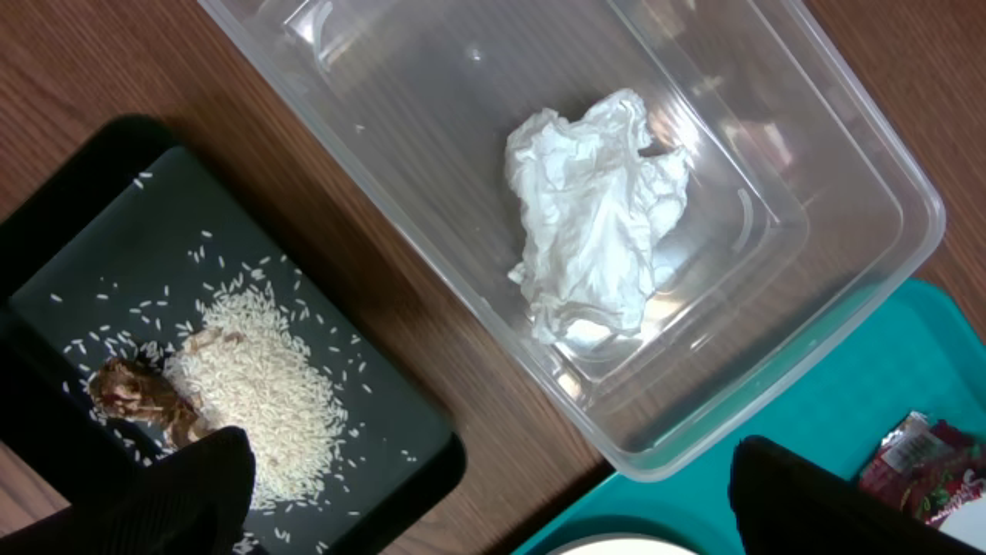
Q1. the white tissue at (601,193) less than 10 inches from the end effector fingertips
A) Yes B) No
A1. A

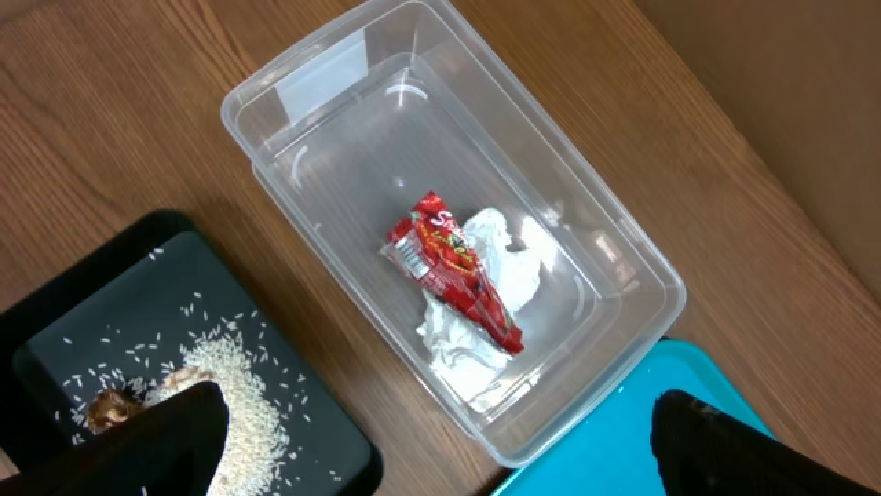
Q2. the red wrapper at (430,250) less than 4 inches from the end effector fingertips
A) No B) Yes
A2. A

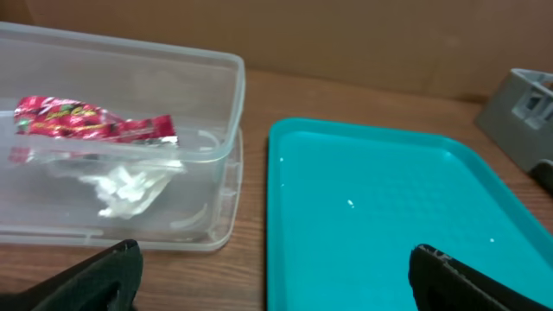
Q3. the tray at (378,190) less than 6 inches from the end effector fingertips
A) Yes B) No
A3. B

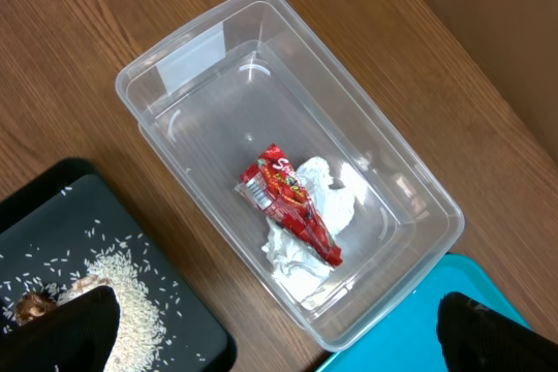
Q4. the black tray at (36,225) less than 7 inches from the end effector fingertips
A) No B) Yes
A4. A

